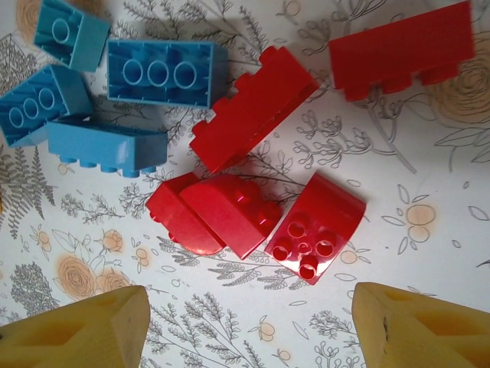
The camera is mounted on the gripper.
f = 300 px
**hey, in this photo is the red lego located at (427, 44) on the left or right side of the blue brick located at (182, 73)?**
Right.

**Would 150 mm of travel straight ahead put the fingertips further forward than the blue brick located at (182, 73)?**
Yes.

